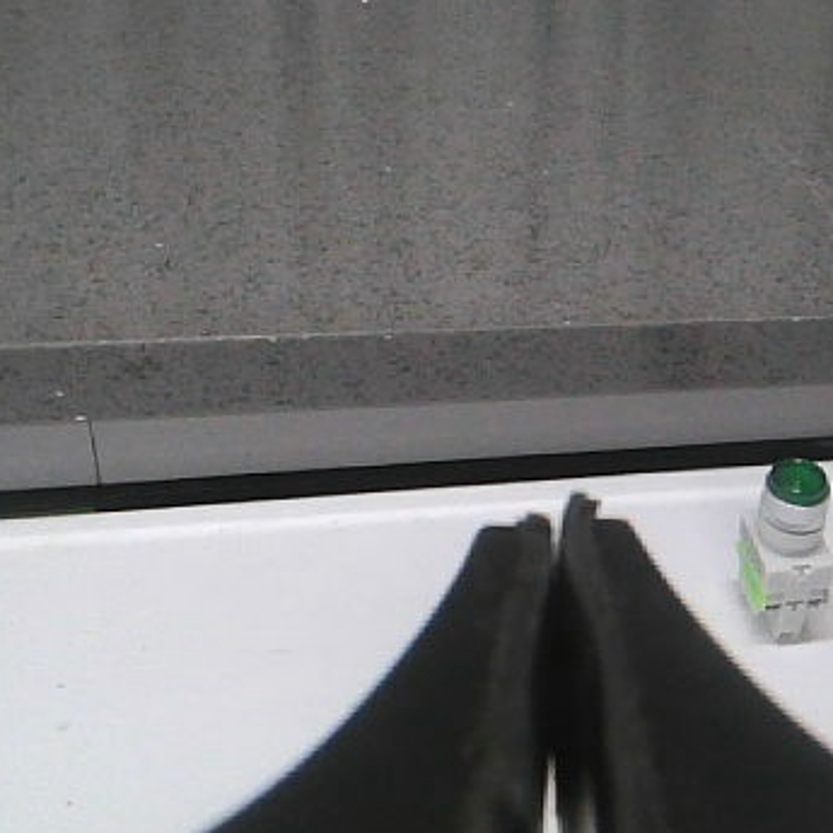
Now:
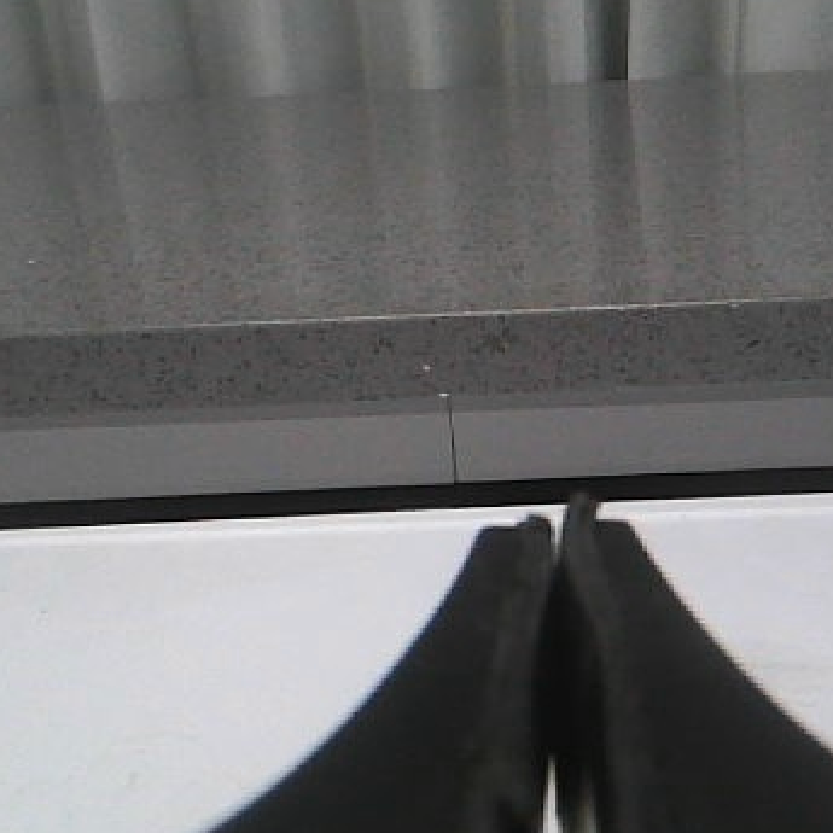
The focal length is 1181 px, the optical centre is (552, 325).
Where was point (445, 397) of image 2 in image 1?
[82, 419]
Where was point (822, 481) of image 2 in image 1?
[469, 473]
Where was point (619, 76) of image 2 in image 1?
out of view
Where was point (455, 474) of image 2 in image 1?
[97, 476]
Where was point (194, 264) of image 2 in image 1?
out of view
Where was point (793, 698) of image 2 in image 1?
hidden
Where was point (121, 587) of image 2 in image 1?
out of view
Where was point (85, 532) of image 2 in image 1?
out of view
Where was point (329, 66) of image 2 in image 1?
out of view
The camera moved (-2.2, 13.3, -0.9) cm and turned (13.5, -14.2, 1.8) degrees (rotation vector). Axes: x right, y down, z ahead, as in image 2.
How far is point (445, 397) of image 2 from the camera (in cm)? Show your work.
In image 1: (82, 419)
Lens distortion: small
Without the rotation = (82, 419) rotated by (-13.5, 14.2, -1.8) degrees = (391, 706)
Shift in y = 706 - 397 = 309 px
Pixels from centre = 706 - 325 = 381 px
Depth = (focal length · move down - pixels from centre · move ahead) / shift = (1181 · 13.3 - 381 · (-0.9)) / 309 = (15707.3 - (-342.9)) / 309 = 16050.2 / 309 = 51.9 cm
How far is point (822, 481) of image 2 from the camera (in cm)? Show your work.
In image 1: (469, 473)
Lens distortion: small
Without the rotation = (469, 473) rotated by (-13.5, 14.2, -1.8) degrees = (779, 774)
Shift in y = 774 - 481 = 293 px
Pixels from centre = 774 - 325 = 449 px
Depth = (focal length · move down - pixels from centre · move ahead) / shift = (1181 · 13.3 - 449 · (-0.9)) / 293 = (15707.3 - (-404.1)) / 293 = 16111.4 / 293 = 55.0 cm
